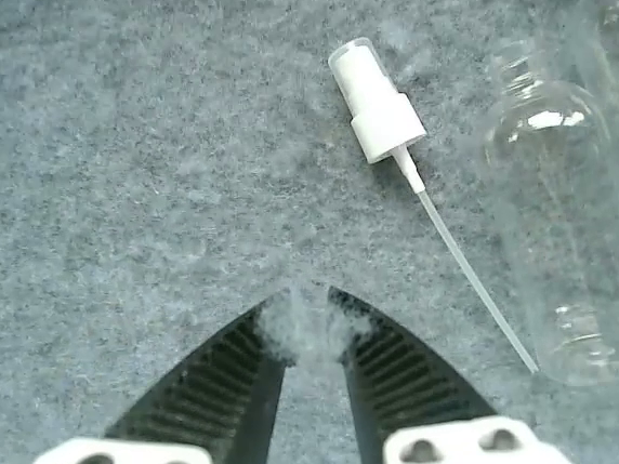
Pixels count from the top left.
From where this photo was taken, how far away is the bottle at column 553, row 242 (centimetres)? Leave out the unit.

18.4

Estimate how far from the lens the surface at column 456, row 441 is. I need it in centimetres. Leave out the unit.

7.6

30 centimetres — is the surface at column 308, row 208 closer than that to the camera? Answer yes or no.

yes

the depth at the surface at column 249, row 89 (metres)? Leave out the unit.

0.193

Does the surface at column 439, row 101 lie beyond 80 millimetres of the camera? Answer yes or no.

yes

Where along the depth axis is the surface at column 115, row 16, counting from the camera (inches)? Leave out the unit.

7.8

